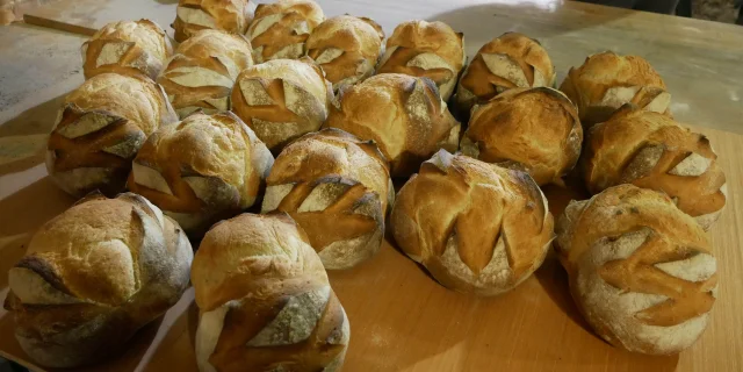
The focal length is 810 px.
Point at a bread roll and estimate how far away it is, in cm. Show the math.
Pixel: (639, 269)
Endpoints: (588, 200), (692, 342)
Span in pixels = √((692 - 588)² + (342 - 200)²) = 176 px
Real span ≈ 12.0 cm
Distance from the camera = focal length × real span / span in pixels = 810 × 12.0 / 176 = 55.2 cm
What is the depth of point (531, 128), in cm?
63.5
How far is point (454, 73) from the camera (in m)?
0.737
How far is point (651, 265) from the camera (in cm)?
54.3
